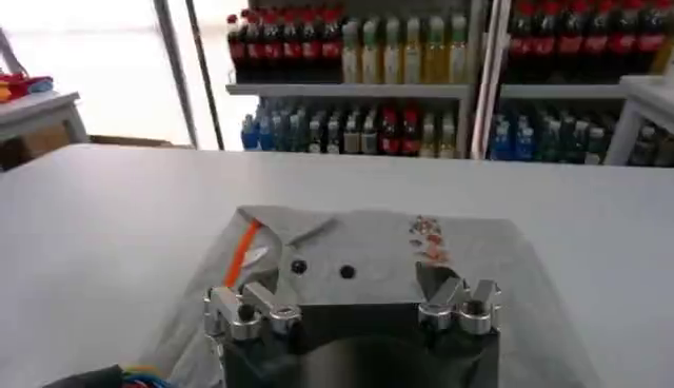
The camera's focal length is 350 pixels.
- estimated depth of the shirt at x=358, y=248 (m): 0.361
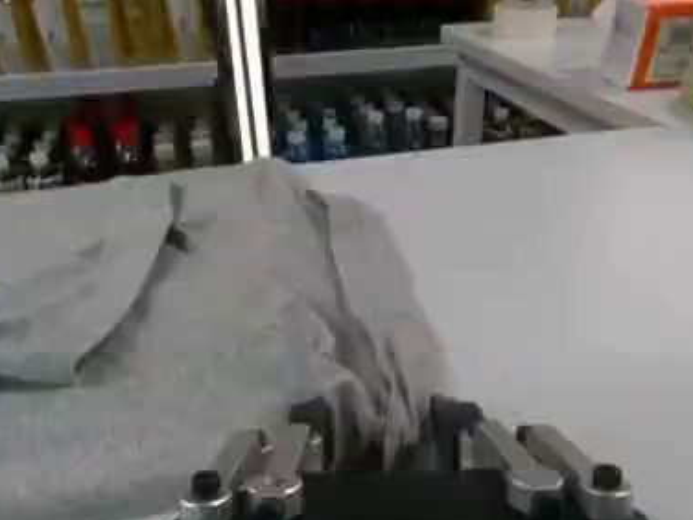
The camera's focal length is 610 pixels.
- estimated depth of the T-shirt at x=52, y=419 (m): 0.222
